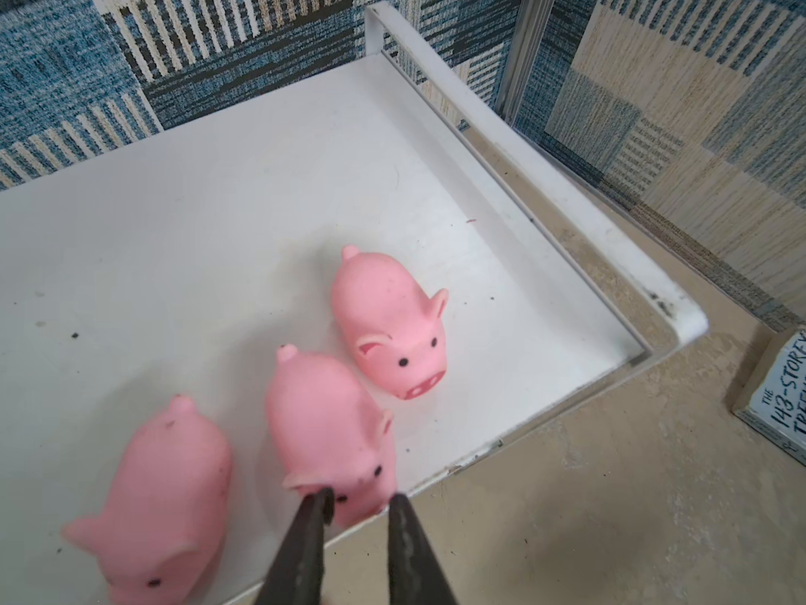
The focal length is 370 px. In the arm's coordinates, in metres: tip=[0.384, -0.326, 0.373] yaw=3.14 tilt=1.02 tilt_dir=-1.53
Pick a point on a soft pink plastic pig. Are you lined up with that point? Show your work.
Soft pink plastic pig: at (155, 534)
Spot straight below the gripper: (355, 518)
Error right in the picture ~ -0.048 m
Error up in the picture ~ -0.002 m
Picture right, in the arm's axes = (cos(yaw), sin(yaw)) = (cos(3.14), sin(3.14)) = (-1.000, 0.002)
Picture up, in the arm's axes = (-sin(yaw), cos(yaw)) = (-0.002, -1.000)
Move = error right * picture right + error up * picture up = -0.048 * (-1.000, 0.002) + (-0.002) * (-0.002, -1.000) = (0.048, 0.002) m
Target = tip + move = (0.384, -0.326) + (0.048, 0.002) = (0.432, -0.324) m
Length of the move = sqrt(0.048**2 + 0.002**2) = 0.048 m
Lined up (within 0.02 m)? 0.048 >= 0.02, so no
